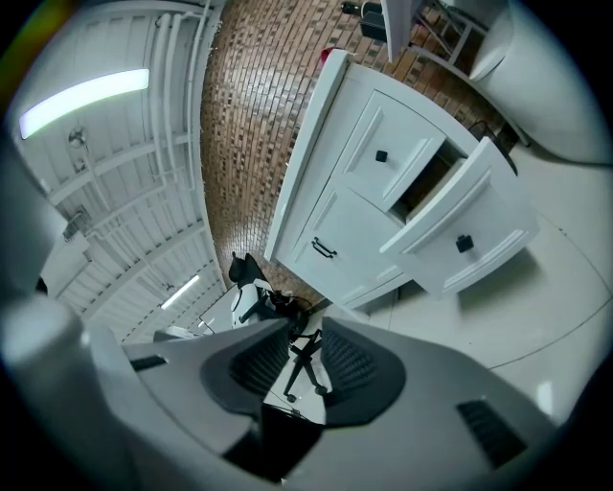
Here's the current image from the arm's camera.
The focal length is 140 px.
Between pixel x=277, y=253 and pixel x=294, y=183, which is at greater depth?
pixel x=277, y=253

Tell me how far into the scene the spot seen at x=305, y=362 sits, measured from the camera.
84.3 cm

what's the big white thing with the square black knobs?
it's a white cabinet with drawers.

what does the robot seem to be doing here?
opening or closing a drawer

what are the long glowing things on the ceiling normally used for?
lighting up the room

